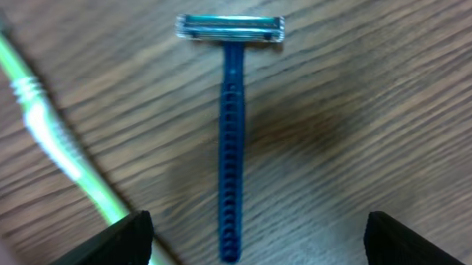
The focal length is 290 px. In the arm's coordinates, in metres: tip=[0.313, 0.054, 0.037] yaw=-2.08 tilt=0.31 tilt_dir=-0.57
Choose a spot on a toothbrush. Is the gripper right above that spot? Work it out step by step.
Toothbrush: at (53, 136)
Spot straight below the gripper: (252, 182)
Gap right in the image: about -0.091 m
Gap up in the image: about 0.024 m
Image right, in the arm's axes = (cos(yaw), sin(yaw)) = (cos(-2.08), sin(-2.08)) = (-0.487, -0.873)
Image up, in the arm's axes = (-sin(yaw), cos(yaw)) = (0.873, -0.487)
Move = gap right * image right + gap up * image up = -0.091 * (-0.487, -0.873) + 0.024 * (0.873, -0.487) = (0.065, 0.068) m
New position = tip + move = (0.313, 0.054) + (0.065, 0.068) = (0.378, 0.122) m
Length of the move = sqrt(0.065^2 + 0.068^2) = 0.094 m
Lined up (within 0.02 m)? 0.094 >= 0.02, so no
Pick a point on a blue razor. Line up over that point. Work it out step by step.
Blue razor: at (236, 30)
Spot straight below the gripper: (252, 182)
Gap right in the image: about -0.008 m
Gap up in the image: about 0.069 m
Image right, in the arm's axes = (cos(yaw), sin(yaw)) = (cos(-2.08), sin(-2.08)) = (-0.487, -0.873)
Image up, in the arm's axes = (-sin(yaw), cos(yaw)) = (0.873, -0.487)
Move = gap right * image right + gap up * image up = -0.008 * (-0.487, -0.873) + 0.069 * (0.873, -0.487) = (0.064, -0.027) m
New position = tip + move = (0.313, 0.054) + (0.064, -0.027) = (0.377, 0.027) m
Length of the move = sqrt(0.064^2 + (-0.027)^2) = 0.069 m
Lined up to begin with (within 0.02 m)? 0.069 >= 0.02, so no
